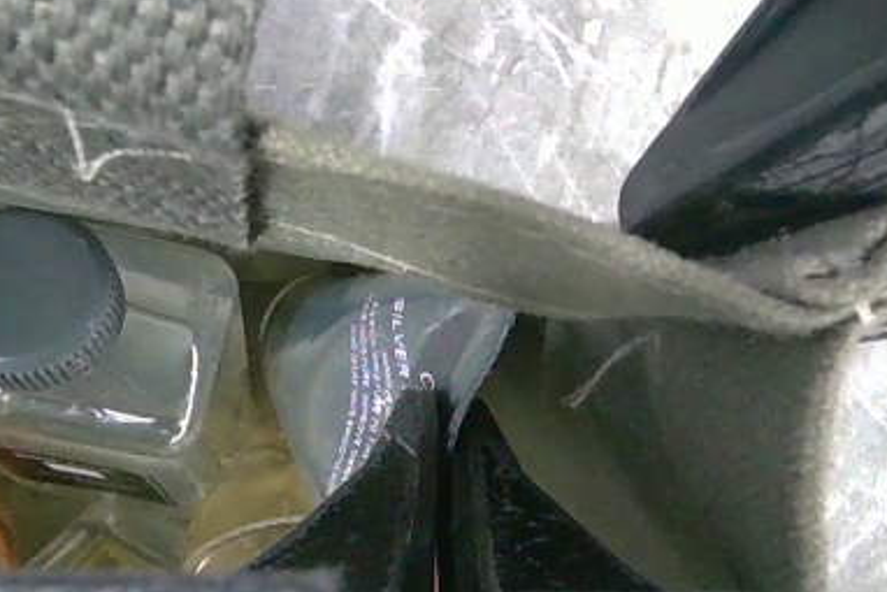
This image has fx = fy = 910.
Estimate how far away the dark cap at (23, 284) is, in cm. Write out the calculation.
Real size ≈ 3.5 cm
Edges: (23, 210), (23, 388)
Apparent size = 388 − 210 = 178 px
Distance = focal length × real size / apparent size = 910 × 3.5 / 178 = 17.9 cm
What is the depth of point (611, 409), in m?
0.126
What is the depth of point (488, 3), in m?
0.351
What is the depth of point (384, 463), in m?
0.114
